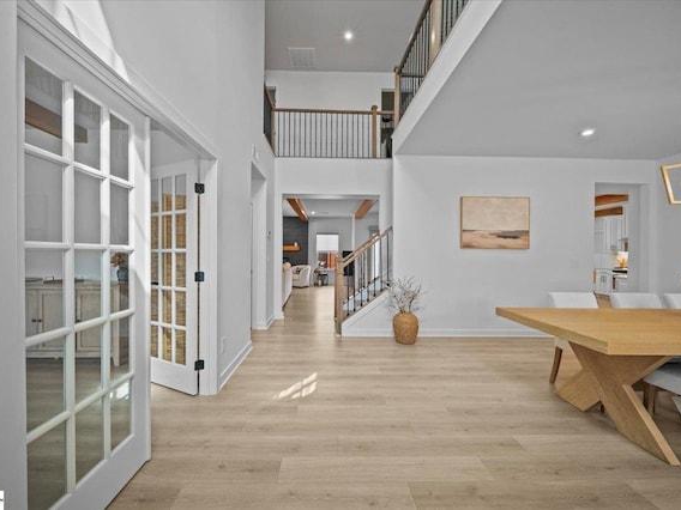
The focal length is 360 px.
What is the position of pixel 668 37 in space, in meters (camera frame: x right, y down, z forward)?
(2.06, -1.37, 2.32)

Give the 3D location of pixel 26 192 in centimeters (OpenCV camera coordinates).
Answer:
(-111, -22, 122)

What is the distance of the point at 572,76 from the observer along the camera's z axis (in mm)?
2859

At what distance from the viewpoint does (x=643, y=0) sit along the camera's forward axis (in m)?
1.97

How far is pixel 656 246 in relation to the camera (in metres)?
5.35

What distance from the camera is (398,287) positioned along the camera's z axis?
5.13 metres

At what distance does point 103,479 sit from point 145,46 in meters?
2.15

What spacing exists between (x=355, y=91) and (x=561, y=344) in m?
6.75

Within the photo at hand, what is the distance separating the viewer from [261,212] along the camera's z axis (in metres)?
5.33

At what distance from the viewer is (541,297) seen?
17.2ft

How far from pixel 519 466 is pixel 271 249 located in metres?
4.70

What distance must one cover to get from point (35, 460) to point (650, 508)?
2665mm

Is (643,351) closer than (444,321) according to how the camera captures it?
Yes

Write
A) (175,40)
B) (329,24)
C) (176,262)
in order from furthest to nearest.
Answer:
1. (329,24)
2. (176,262)
3. (175,40)

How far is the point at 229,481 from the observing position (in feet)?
6.04

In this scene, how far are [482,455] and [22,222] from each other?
249cm

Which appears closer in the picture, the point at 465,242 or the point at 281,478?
the point at 281,478

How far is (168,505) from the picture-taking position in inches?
65.1

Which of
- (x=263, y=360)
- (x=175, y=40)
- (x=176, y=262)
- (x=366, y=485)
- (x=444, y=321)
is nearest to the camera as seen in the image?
(x=366, y=485)

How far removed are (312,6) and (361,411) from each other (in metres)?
6.19

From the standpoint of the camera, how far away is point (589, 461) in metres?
2.11

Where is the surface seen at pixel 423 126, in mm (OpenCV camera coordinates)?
(926, -1440, 4015)

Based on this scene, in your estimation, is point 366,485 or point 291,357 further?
point 291,357
